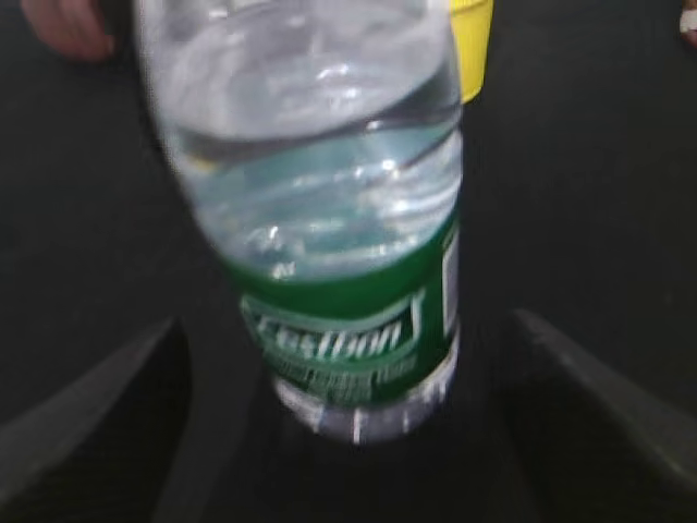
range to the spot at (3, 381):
15.6 centimetres
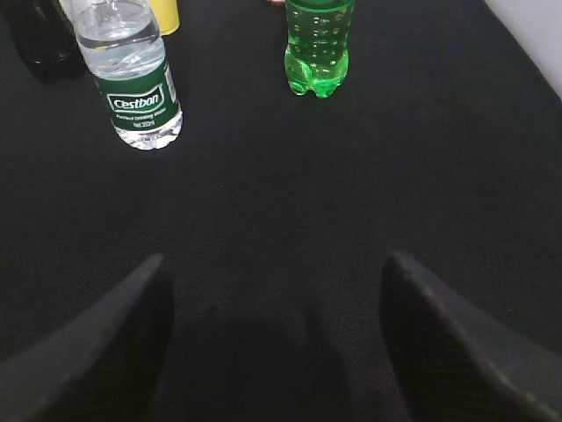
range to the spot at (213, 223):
30.7 centimetres
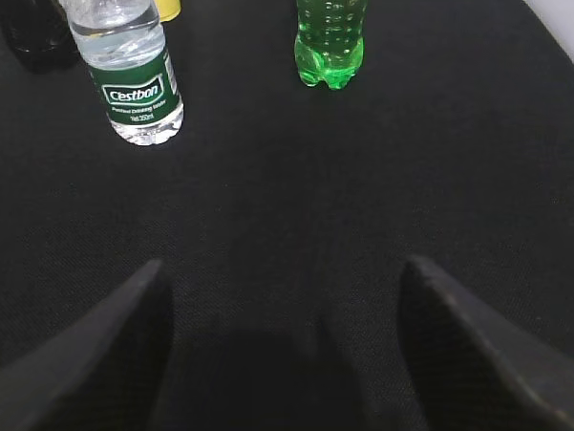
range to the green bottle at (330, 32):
35.3 centimetres
